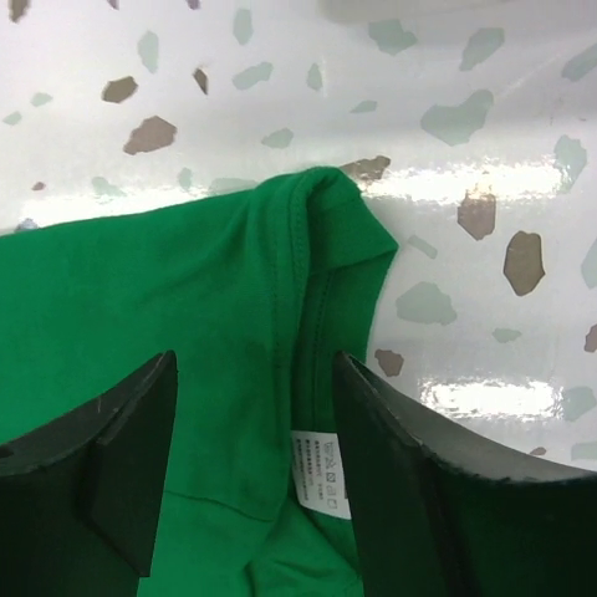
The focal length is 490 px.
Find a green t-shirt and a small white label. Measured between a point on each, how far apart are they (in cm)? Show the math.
Green t-shirt: pixel (100, 312), depth ≈ 18.5 cm
Small white label: pixel (321, 473), depth ≈ 17.2 cm
Offset in the image plane ≈ 9.9 cm
Depth offset = 18.5 - 17.2 = 1.3 cm
Distance = √(offset in the image plane² + depth offset²) = √(9.9² + 1.3²) = 10.0 cm
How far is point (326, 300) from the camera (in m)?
0.168
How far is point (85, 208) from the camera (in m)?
0.187
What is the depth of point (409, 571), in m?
0.076
